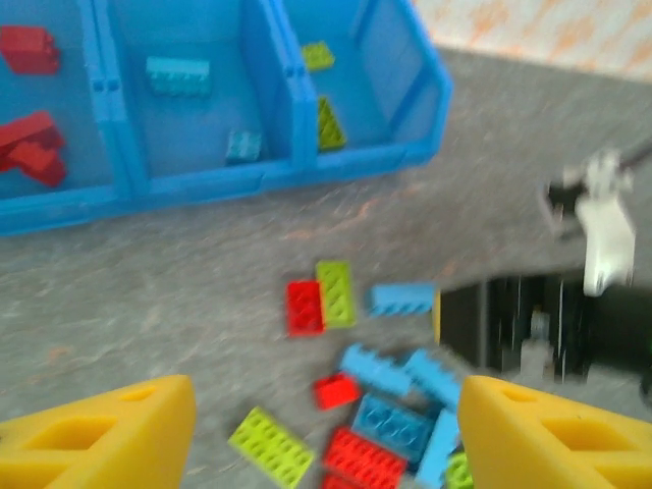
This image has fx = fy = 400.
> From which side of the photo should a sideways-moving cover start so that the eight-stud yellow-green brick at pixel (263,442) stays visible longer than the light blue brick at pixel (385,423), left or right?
right
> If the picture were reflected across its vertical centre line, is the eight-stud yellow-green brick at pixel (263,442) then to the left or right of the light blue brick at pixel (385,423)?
right
